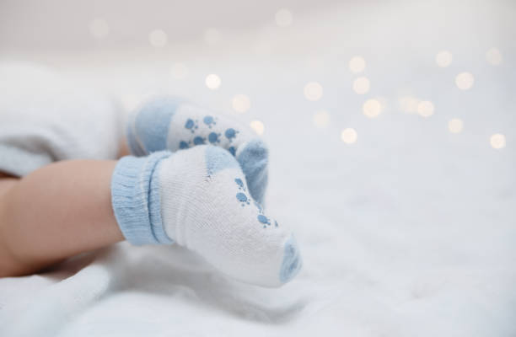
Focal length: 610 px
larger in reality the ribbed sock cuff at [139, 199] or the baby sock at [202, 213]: the baby sock
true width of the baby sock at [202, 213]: 2 inches
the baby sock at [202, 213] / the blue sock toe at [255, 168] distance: 2 inches
